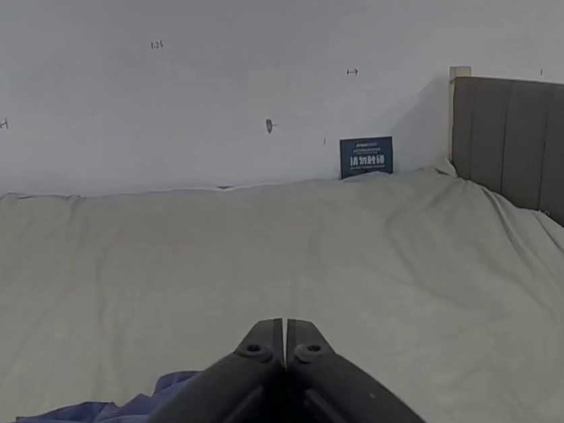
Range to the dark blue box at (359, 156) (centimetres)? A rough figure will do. approx. 122 centimetres
